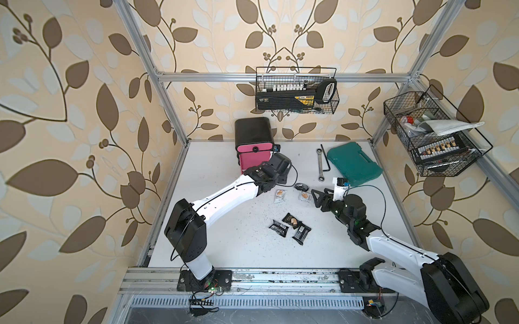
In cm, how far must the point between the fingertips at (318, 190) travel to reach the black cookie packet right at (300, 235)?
20.6
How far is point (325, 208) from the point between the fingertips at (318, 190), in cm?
11.0
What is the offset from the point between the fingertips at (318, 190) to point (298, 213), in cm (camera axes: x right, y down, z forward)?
-7.2, 11.8, 8.2
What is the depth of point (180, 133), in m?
1.200
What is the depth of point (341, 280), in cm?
74.7
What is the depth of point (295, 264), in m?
0.800
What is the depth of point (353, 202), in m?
0.656
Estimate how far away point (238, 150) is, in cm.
99.4
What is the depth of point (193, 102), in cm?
106.0
